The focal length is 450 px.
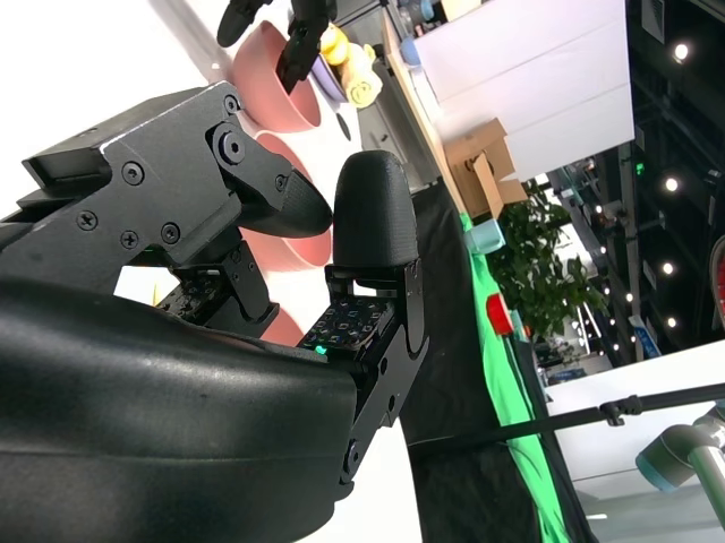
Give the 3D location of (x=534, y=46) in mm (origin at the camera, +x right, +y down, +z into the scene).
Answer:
(776, -1050, 2039)

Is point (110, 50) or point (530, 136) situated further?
point (530, 136)

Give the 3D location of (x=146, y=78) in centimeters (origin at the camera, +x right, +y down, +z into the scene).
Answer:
(-17.0, -15.2, 34.3)

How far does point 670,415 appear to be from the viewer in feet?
5.318

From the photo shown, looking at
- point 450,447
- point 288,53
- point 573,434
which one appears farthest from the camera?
point 573,434

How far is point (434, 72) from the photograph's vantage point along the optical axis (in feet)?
6.887

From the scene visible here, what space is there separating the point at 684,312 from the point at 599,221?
4.307 ft

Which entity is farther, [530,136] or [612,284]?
[612,284]

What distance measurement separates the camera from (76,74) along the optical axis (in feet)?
0.905

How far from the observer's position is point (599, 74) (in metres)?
2.140

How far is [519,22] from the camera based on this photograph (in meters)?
1.966

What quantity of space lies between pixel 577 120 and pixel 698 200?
2695 mm

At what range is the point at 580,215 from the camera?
463.1 cm

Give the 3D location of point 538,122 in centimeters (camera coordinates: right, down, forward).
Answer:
(89.7, -78.8, 230.3)

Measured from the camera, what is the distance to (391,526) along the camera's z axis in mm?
432

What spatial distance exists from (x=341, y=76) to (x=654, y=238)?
15.737 feet

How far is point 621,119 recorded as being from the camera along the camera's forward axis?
2.314 meters

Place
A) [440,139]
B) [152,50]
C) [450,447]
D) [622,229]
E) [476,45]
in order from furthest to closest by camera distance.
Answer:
[622,229]
[440,139]
[476,45]
[450,447]
[152,50]

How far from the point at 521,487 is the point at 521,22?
1.956 metres

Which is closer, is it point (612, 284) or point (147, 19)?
point (147, 19)

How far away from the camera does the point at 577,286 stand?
3805mm

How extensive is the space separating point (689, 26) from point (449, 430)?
399.1 cm

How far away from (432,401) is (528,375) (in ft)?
1.706
